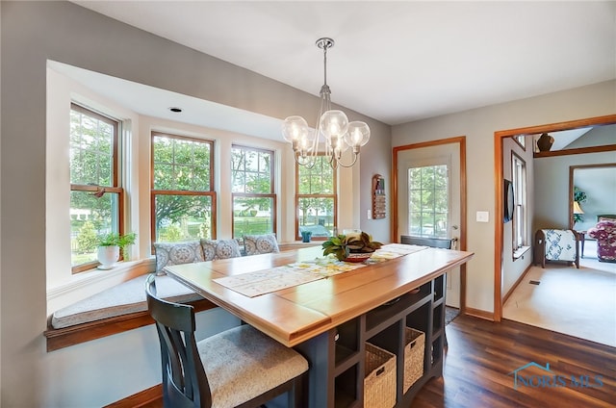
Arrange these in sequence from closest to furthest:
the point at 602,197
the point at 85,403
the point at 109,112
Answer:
1. the point at 85,403
2. the point at 109,112
3. the point at 602,197

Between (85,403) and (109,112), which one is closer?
(85,403)

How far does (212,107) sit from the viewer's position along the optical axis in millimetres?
2225

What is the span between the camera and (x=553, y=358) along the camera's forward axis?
2.25m

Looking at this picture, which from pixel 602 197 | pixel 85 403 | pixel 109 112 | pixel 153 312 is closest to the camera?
pixel 153 312

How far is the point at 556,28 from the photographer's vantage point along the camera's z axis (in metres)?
1.73

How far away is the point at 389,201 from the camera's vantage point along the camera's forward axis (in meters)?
3.90

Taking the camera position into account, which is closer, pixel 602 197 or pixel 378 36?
pixel 378 36

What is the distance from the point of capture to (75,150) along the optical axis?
76.5 inches

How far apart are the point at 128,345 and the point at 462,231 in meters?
3.46

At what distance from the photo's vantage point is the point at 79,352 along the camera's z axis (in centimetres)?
161

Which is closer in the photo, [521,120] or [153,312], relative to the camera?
[153,312]

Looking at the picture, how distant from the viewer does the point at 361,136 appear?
196 centimetres

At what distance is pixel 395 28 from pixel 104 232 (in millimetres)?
2639

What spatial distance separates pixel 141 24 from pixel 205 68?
45cm

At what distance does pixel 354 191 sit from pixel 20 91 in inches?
113

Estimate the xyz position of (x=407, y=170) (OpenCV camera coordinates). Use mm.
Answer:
(1399, -466, 3812)

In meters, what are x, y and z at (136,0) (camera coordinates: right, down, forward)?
(-0.96, -1.14, 1.52)

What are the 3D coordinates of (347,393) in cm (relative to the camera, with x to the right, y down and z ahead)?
(20, 95, 136)

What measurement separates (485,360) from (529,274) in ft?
12.0

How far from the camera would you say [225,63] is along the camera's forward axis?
217cm

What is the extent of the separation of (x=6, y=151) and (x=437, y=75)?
296 cm

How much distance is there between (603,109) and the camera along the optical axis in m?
2.48
